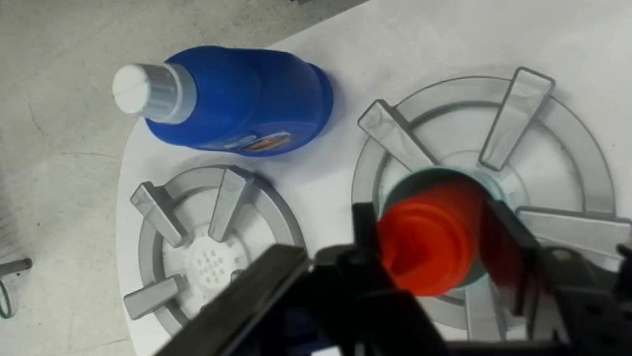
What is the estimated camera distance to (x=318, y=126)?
0.909 feet

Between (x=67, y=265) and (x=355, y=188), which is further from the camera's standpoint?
(x=67, y=265)

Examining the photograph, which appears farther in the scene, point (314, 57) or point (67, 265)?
point (67, 265)

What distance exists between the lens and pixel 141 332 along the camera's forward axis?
37.0 cm

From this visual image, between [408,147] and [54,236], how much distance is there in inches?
41.10

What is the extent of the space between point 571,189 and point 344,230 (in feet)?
0.415

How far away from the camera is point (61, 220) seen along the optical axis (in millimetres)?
1077

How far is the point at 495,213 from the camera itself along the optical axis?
0.492 ft

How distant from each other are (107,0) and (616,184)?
98.7 centimetres

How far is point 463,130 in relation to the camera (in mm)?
259

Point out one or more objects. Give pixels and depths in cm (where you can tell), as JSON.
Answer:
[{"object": "cup", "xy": [492, 185]}, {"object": "bottle", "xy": [423, 252], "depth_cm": 16.0}]

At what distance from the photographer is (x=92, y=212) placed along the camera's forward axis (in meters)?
1.033

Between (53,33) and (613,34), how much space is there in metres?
1.091

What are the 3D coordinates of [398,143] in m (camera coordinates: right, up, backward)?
(0.043, 0.018, -0.253)

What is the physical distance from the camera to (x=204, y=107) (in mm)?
213

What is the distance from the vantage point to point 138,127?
0.367 metres

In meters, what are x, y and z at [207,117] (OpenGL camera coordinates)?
(-0.047, 0.026, -0.216)
